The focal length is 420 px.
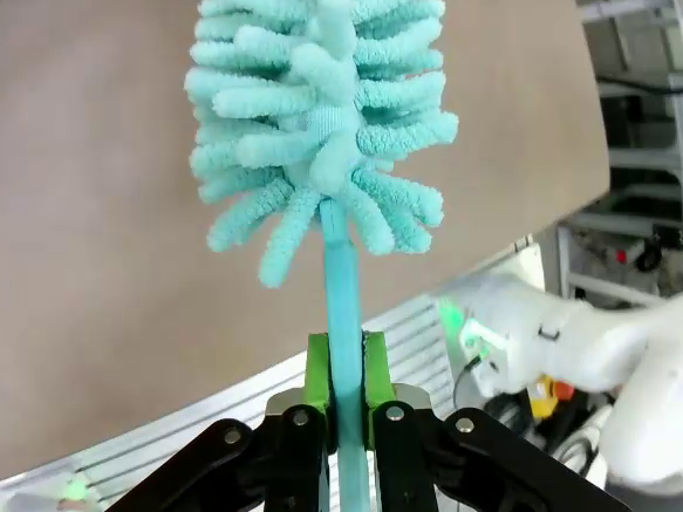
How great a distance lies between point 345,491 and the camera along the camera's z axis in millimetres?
125

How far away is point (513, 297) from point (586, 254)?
69.10 inches

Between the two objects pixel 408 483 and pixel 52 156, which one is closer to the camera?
pixel 408 483

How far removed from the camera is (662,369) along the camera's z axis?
1.223ft

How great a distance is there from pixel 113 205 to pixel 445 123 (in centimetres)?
29.0

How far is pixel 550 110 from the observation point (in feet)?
1.607

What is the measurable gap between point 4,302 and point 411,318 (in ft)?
1.730

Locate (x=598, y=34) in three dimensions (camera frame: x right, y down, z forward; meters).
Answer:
(1.412, -1.229, 1.825)

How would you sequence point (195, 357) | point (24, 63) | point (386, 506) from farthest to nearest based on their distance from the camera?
point (195, 357) > point (24, 63) > point (386, 506)

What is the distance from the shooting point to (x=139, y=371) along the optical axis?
13.54 inches

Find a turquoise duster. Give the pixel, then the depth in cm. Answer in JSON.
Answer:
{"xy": [325, 111], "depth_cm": 9.8}

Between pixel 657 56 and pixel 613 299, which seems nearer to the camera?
pixel 613 299

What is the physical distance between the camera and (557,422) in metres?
0.709

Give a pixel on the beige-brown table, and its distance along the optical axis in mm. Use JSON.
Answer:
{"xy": [79, 230], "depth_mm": 303}

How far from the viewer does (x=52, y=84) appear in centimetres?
26.9

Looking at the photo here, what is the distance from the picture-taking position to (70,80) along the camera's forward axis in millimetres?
276

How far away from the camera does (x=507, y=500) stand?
0.283 ft

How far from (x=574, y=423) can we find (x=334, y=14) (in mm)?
884

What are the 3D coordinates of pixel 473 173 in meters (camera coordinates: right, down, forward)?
(0.147, -0.092, 0.453)
